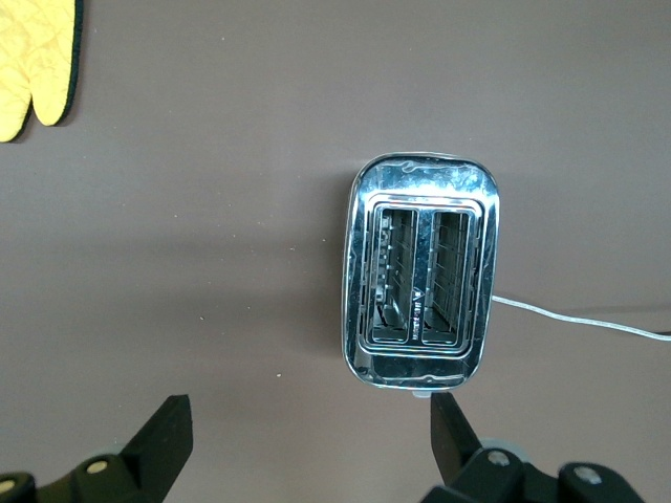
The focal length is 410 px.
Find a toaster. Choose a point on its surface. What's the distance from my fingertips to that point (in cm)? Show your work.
Where the fingertips would meet: at (311, 400), depth ≈ 16.4 cm
Toaster: at (421, 277), depth ≈ 41.9 cm
Forward = object depth - fingertip depth = 41.9 - 16.4 = 25.5 cm
Right of the fingertips ≈ 9.7 cm
Down from the fingertips ≈ -3.5 cm
Total distance = sqrt(forward^2 + right^2 + down^2) = sqrt(25.5^2 + 9.7^2 + (-3.5)^2) = 27.5 cm
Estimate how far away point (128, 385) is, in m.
0.616
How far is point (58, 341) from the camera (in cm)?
60.6
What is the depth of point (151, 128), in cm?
56.5
